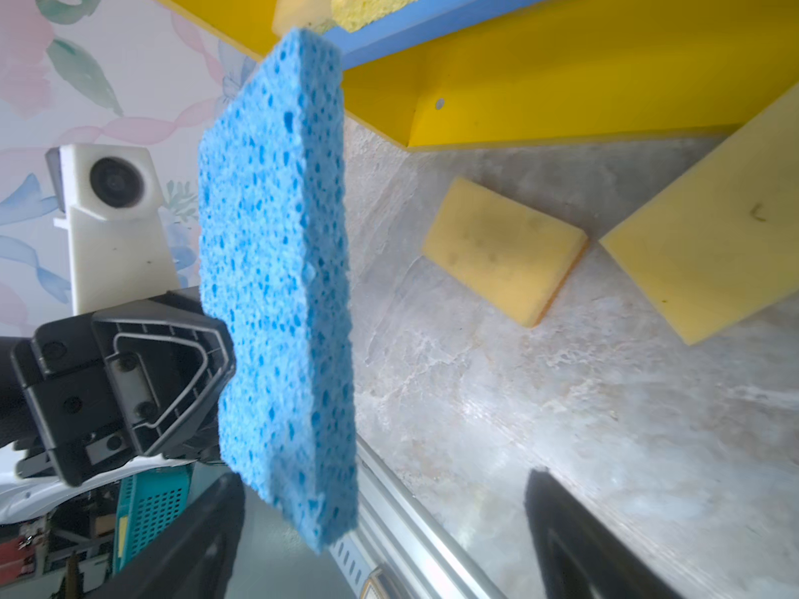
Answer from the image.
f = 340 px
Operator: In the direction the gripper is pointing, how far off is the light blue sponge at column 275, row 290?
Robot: Roughly 0.019 m.
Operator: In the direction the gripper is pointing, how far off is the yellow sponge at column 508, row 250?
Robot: Roughly 0.174 m.
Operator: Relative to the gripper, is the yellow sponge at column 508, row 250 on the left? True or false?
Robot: False.
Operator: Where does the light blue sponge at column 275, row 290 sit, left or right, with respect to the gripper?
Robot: Left.
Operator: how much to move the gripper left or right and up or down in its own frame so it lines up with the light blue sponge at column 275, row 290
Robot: 0.028 m left, then 0.050 m up.
